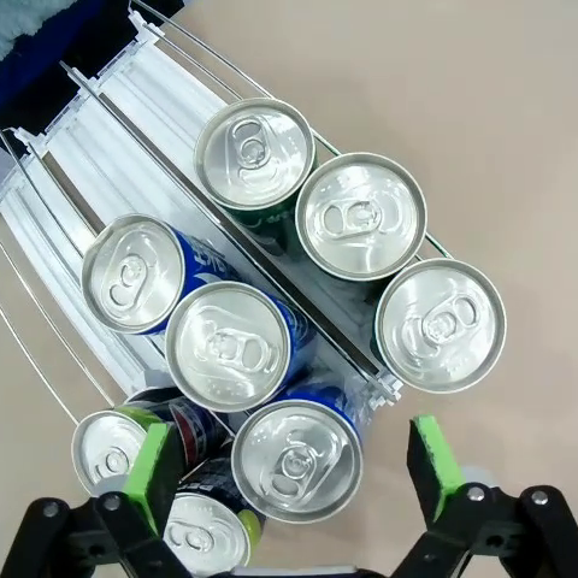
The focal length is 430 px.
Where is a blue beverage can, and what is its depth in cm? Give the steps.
Position in the image: (237, 342)
Edge pixels: (184, 394), (280, 298)
Apparent span = sqrt((280 - 184)^2 + (394 - 298)^2) = 136 px
True span: about 5.5 cm
Depth = focal length * true span / apparent span = 430 * 5.5 / 136 = 17.4 cm
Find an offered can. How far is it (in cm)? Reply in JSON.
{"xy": [141, 265], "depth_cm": 17.8}
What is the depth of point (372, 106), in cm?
31.7
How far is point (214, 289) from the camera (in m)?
0.169
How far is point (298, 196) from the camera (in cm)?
17.8
